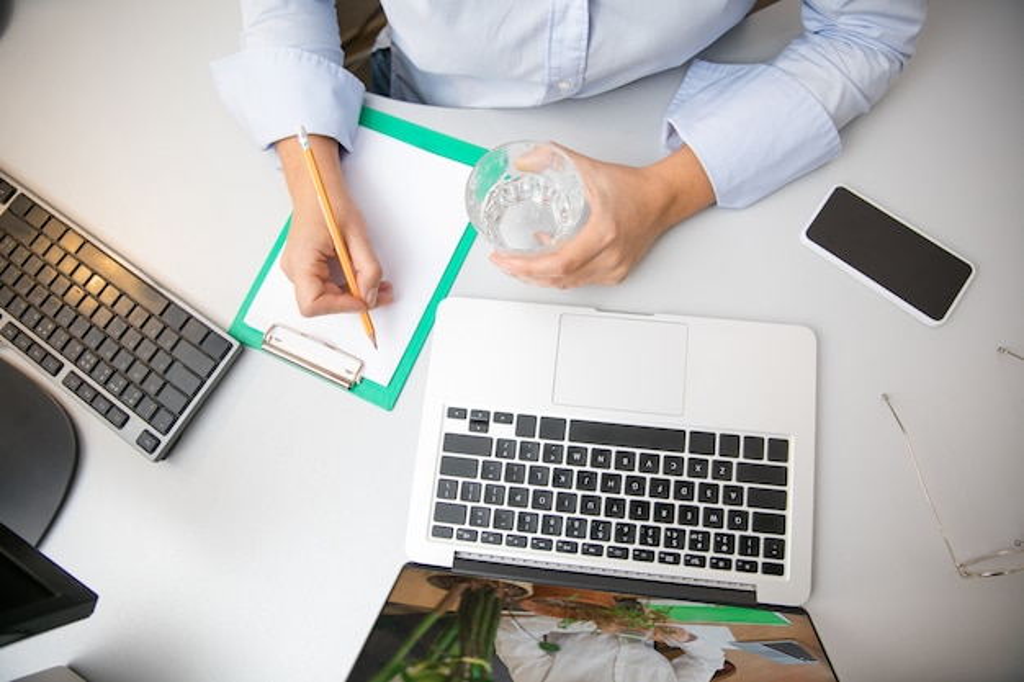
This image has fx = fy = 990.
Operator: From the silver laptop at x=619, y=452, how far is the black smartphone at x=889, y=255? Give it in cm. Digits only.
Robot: 27.3
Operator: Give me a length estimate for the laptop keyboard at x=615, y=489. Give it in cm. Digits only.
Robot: 27.0
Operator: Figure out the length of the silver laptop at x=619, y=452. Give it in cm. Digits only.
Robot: 30.6
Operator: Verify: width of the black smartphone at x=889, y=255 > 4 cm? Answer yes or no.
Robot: Yes.
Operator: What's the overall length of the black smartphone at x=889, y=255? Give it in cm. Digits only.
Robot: 13.6
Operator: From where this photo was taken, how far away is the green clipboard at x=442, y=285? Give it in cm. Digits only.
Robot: 82.3
